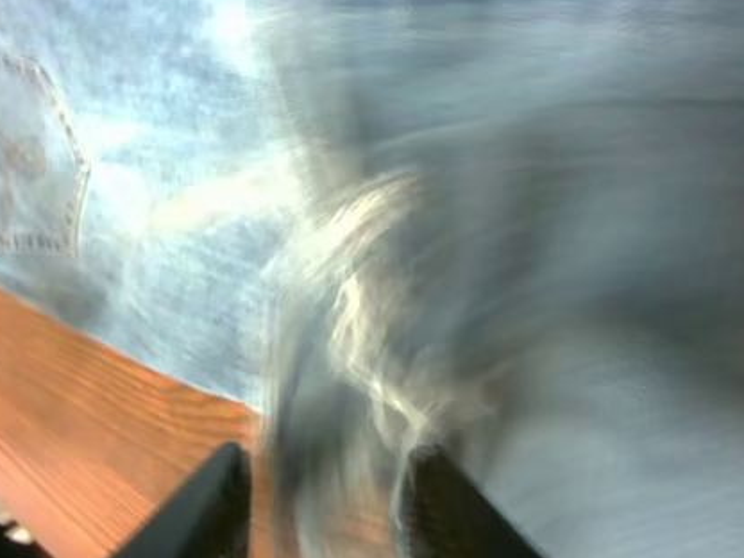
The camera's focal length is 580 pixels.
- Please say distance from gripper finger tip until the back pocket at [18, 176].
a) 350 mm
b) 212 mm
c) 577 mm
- a) 350 mm
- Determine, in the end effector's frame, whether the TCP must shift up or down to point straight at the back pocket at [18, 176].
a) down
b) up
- a) down
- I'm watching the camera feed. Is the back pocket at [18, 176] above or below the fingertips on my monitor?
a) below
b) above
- b) above
